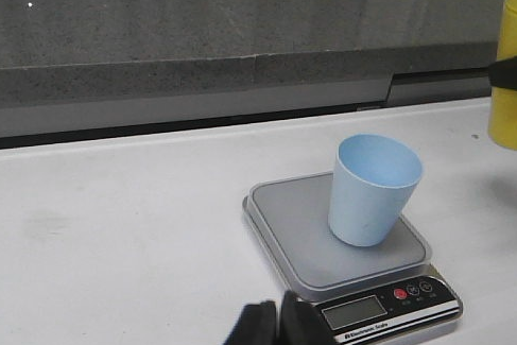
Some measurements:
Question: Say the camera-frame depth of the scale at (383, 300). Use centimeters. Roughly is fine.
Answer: About 46 cm.

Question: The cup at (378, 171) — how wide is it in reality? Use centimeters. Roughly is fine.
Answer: About 6 cm.

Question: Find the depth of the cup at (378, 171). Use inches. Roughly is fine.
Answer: About 19 in.

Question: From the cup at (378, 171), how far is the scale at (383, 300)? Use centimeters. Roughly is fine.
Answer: About 12 cm.

